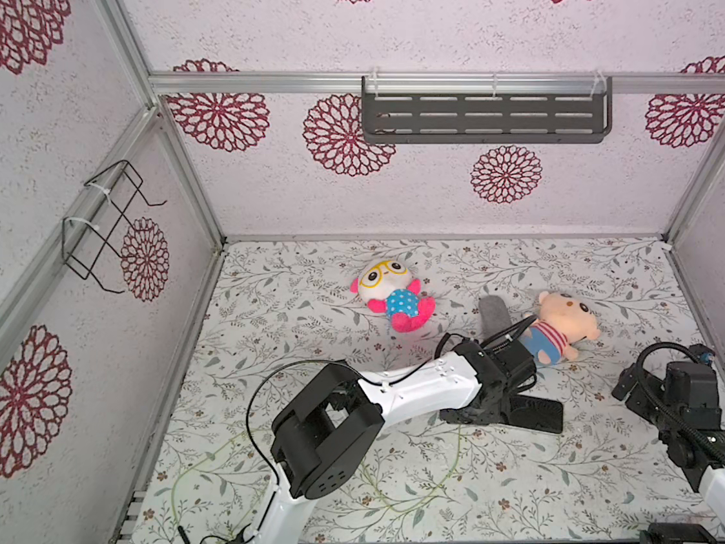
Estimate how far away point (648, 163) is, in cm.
112.2
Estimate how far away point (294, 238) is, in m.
1.268
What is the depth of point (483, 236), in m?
1.277
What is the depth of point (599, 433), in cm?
91.2
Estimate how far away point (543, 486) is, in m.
0.842
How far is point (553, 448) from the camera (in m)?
0.893
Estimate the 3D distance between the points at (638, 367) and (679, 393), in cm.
12.3
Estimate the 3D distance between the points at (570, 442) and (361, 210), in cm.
72.4
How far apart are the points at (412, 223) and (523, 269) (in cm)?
31.1
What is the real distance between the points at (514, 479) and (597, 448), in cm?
17.0
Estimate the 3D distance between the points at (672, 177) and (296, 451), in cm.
105.7
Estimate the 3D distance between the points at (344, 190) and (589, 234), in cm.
64.7
